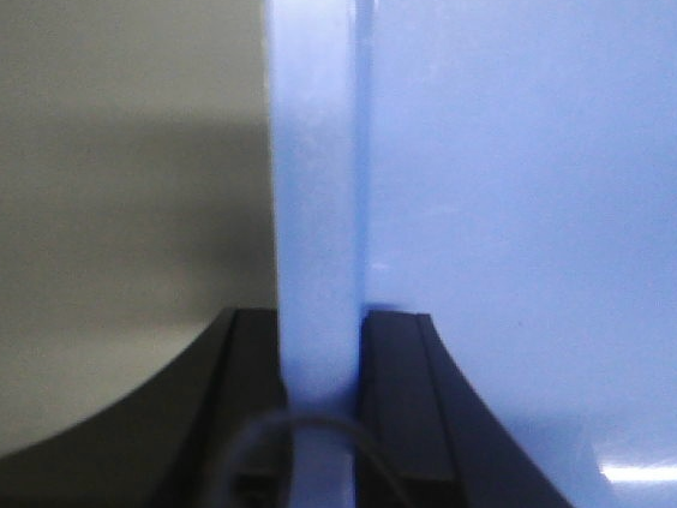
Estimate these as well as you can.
Given the surface at (495, 335) and the surface at (651, 33), the farther one from the lens is the surface at (495, 335).
Checking the surface at (561, 370) against the surface at (523, 77), the one with less depth is the surface at (523, 77).
As the crow flies, the blue tray at (519, 203) to the surface at (343, 107) is 3.1 inches.
From where the picture was taken, the blue tray at (519, 203) is about 5.7 inches away.
In this image, the depth of the surface at (298, 389) is roughly 3.7 inches.
The surface at (589, 192) lies at roughly 5.7 inches from the camera.
From where the picture was taken, the surface at (343, 107) is about 3.1 inches away.
